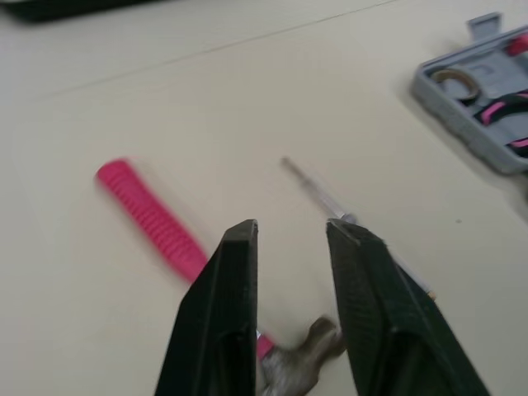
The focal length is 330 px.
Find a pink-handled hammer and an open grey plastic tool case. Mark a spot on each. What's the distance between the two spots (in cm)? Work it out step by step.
Pink-handled hammer: pixel (157, 224), depth ≈ 20.0 cm
Open grey plastic tool case: pixel (462, 111), depth ≈ 26.1 cm
Gap across the image ≈ 24.4 cm
Depth gap = 26.1 - 20.0 = 6.1 cm
Total distance = √(gap across the image² + depth gap²) = √(24.4² + 6.1²) = 25.2 cm
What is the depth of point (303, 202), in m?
0.229
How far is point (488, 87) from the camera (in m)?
0.300
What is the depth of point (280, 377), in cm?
16.4
